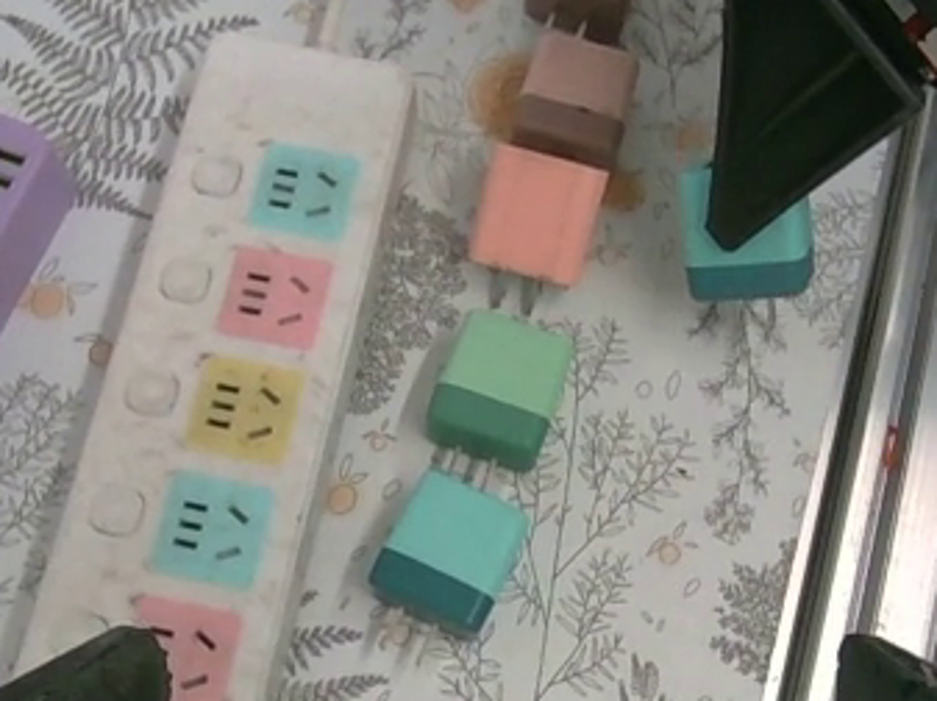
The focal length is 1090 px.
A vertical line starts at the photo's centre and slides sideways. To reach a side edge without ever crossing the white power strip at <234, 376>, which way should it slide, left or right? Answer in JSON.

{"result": "right"}

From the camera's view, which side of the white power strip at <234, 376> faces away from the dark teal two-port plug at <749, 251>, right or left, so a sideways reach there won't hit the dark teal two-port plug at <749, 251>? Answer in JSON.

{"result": "left"}

